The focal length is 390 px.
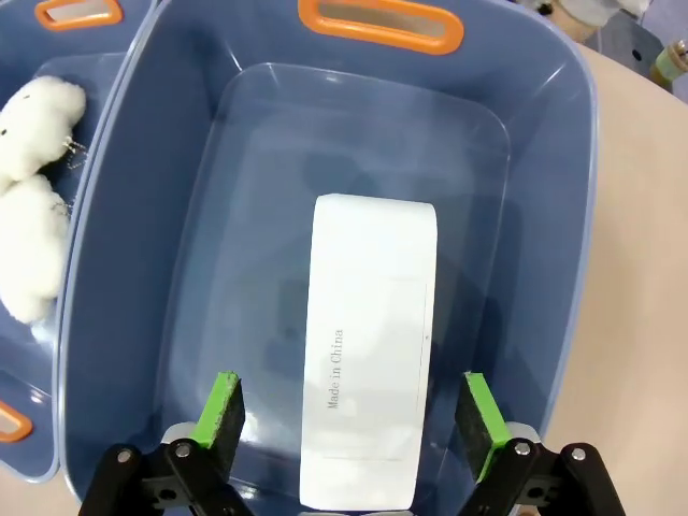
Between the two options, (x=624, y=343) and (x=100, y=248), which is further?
(x=624, y=343)

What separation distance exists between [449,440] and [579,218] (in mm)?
149

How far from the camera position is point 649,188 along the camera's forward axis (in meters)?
0.209

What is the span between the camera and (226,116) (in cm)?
21.8

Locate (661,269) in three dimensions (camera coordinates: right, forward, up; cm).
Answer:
(22.2, 20.9, -0.3)

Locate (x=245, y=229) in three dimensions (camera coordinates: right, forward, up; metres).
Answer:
(-0.057, 0.219, 0.021)

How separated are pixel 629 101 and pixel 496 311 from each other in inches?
7.50

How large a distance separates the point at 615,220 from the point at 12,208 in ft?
1.277

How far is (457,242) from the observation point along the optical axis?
0.213 meters

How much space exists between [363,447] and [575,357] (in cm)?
16.0

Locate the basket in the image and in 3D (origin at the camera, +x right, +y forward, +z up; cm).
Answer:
[543,215], at (9.1, 16.2, 2.3)

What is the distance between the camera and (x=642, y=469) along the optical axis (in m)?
0.208

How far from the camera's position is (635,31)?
0.708 m

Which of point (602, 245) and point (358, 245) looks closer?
point (358, 245)

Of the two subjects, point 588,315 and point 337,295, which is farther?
point 588,315

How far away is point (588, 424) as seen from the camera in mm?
212

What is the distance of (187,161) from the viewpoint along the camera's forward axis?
203 mm

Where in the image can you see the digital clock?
(371, 324)

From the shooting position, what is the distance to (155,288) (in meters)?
0.201
